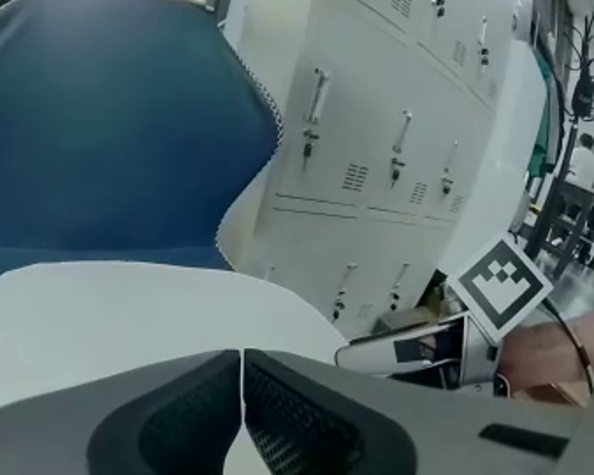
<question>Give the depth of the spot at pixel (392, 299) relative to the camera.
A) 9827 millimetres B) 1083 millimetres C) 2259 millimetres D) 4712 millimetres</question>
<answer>B)</answer>
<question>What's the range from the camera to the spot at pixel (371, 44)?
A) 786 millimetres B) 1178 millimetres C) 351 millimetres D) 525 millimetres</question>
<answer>D)</answer>
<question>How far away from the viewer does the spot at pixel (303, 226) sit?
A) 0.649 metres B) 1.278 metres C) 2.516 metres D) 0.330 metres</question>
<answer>A)</answer>
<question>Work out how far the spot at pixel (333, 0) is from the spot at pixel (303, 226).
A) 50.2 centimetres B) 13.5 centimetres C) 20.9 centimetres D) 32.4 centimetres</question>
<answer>A)</answer>
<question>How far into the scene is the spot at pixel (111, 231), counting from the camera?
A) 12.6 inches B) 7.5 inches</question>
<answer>A)</answer>
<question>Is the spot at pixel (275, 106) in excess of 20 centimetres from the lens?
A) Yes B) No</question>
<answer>A)</answer>
